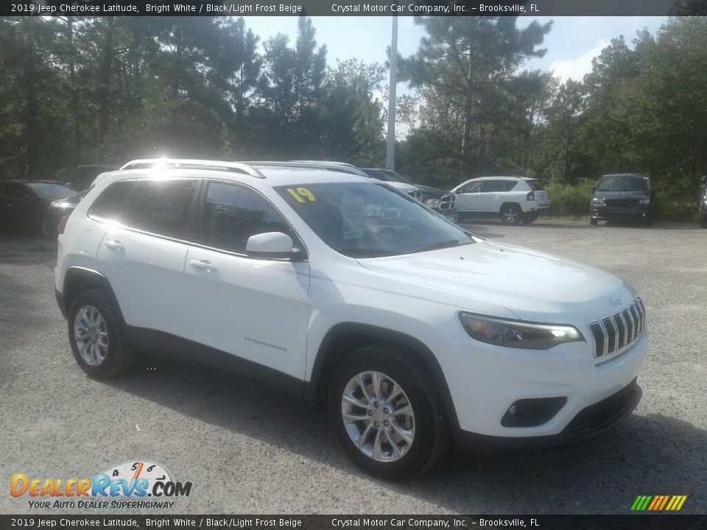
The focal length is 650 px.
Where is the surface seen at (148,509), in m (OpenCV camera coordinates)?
(-1.10, 1.31, 3.49)

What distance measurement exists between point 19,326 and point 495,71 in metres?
29.9

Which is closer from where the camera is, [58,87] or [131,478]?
[131,478]

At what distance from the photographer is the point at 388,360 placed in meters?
3.54

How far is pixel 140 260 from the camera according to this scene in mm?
4938

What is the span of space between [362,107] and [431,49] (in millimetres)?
15635

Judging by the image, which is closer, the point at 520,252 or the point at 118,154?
the point at 520,252

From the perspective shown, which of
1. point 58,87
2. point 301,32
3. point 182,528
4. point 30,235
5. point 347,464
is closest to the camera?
point 182,528

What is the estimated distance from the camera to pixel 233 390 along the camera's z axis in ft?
17.2

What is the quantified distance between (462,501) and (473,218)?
21488mm

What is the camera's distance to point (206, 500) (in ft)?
11.4

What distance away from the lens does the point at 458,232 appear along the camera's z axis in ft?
16.6

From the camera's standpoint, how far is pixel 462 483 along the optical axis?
12.0ft

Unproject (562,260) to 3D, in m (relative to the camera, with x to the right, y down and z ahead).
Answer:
(1.43, -0.03, 4.45)

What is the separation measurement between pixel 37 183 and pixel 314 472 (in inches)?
614

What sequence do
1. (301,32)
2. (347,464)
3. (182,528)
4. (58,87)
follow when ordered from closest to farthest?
(182,528) → (347,464) → (58,87) → (301,32)

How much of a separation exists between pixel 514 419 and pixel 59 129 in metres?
26.0

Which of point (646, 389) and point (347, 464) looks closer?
point (347, 464)

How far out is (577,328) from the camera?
3342 mm

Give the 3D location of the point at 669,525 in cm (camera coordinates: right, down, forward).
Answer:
(158, 130, 325)

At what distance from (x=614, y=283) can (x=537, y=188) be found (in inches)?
769

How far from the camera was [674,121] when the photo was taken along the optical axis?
24.7m

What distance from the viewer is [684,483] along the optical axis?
11.9ft
